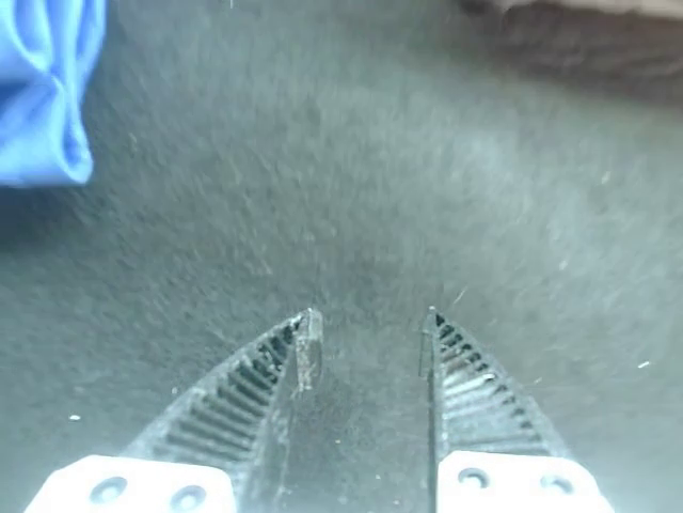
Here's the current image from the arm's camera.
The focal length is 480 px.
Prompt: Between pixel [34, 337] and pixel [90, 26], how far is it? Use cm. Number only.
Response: 9.3

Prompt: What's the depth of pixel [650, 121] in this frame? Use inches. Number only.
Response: 6.8

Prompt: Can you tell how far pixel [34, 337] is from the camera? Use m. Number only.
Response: 0.139

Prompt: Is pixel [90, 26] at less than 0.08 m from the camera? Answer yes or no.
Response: no

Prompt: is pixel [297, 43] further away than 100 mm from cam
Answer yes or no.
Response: yes

